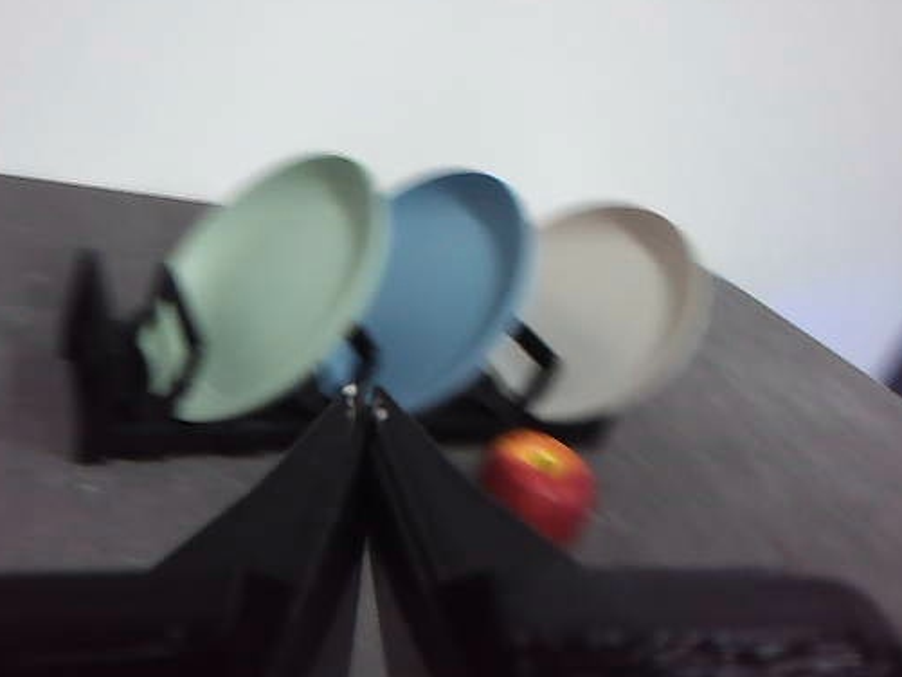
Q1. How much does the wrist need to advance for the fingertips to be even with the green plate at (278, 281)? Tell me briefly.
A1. Roughly 388 millimetres ahead of the tips.

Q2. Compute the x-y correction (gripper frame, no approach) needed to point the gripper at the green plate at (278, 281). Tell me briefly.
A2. Go 57 millimetres left and 139 millimetres down.

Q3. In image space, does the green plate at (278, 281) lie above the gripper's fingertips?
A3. Yes.

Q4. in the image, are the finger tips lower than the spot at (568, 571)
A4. No.

